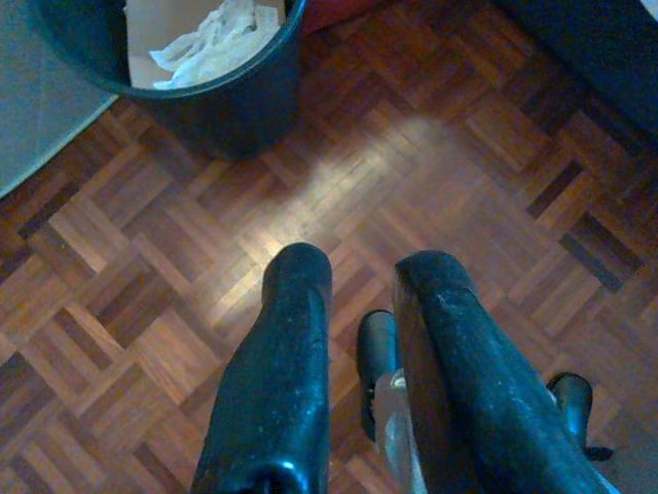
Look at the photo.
Operator: Checking: how far is the parquet floor at pixel [155, 257] from my camera right now? Reply in plain English.
Robot: Depth: 66.1 centimetres.
Operator: Looking at this photo, what's the depth of the dark round bin at pixel [221, 98]? Reply in plain English.
Robot: Roughly 42.7 centimetres from the viewpoint.
Operator: how far away is pixel [13, 216] from the camera in this shot
Reply in plain English.
Robot: It's about 67.7 centimetres away.
Operator: What's the camera's distance to pixel [151, 71]? Reply in plain English.
Robot: Depth: 51.9 centimetres.
